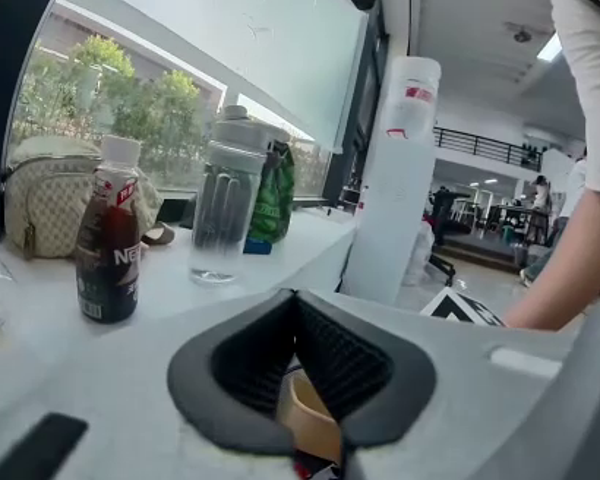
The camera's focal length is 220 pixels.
[request] please estimate depth for the dark drink bottle at [109, 253]
Give it in mm.
[reply] approximately 148 mm
[request] Could you figure out which of the spot at [119, 44] and the spot at [346, 44] is farther away?
[reply] the spot at [346, 44]
[request] The dark drink bottle at [109, 253] is how far from the spot at [161, 88]? Give it in mm.
[reply] approximately 441 mm
[request] How far into the scene is the spot at [125, 309], counting from the camera? Give it in mm.
[reply] approximately 177 mm
[request] So how far is the spot at [390, 283] from the spot at [370, 229]? Give it in mm.
[reply] approximately 317 mm
